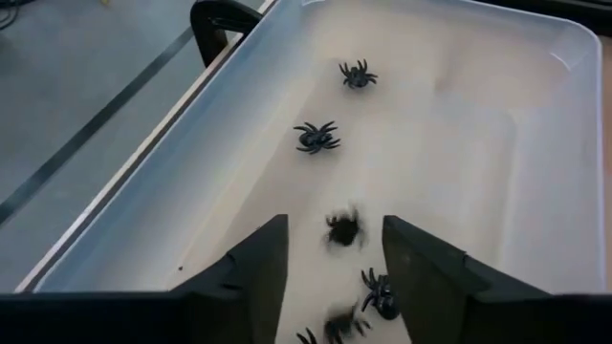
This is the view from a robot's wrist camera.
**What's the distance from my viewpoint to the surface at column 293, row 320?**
161 millimetres

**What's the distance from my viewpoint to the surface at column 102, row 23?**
1708 millimetres

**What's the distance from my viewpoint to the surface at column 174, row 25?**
1673 millimetres

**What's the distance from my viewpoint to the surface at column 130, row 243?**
140 millimetres

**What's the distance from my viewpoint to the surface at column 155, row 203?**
147 millimetres

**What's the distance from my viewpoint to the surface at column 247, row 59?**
184 millimetres

